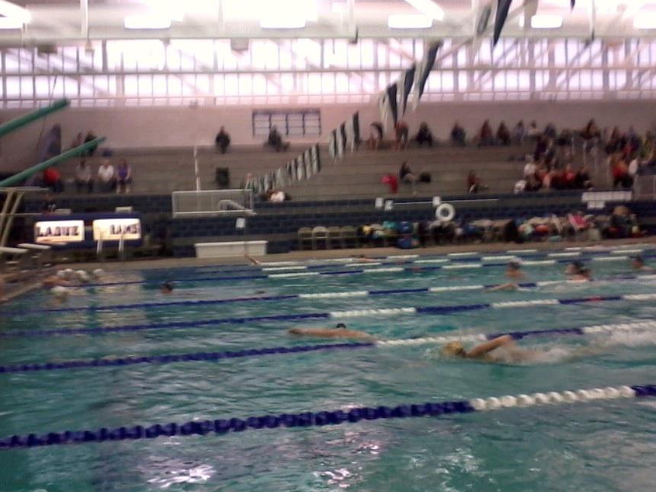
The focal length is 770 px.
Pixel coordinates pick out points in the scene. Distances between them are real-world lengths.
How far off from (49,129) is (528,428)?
74.6ft

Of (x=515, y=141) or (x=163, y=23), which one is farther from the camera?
(x=515, y=141)

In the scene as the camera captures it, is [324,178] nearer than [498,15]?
No

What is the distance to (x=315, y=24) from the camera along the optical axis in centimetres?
1200

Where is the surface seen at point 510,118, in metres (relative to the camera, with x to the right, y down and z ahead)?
(6.20, -4.34, 26.17)

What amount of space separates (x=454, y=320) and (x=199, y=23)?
7241mm

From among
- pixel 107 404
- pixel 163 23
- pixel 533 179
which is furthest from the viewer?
pixel 533 179

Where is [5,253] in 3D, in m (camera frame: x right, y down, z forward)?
(-4.77, 0.11, 11.19)

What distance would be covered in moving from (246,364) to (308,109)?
21087mm

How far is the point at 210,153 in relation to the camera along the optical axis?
2236 cm

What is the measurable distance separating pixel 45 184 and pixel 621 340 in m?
15.5

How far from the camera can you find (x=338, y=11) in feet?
42.8

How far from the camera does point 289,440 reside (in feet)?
10.6

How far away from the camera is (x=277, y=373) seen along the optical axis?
4588 mm

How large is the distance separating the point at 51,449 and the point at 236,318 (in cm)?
374

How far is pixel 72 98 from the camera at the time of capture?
78.6ft

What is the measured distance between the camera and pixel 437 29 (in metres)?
12.2

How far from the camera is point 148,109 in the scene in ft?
81.0

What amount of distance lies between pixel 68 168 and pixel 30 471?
62.6 feet

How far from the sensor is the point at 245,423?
136 inches

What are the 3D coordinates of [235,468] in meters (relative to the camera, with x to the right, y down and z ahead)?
(-0.35, 0.84, 2.89)

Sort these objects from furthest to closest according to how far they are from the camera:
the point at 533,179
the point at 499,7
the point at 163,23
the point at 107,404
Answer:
the point at 533,179 → the point at 163,23 → the point at 499,7 → the point at 107,404

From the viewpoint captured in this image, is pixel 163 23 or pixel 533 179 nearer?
pixel 163 23
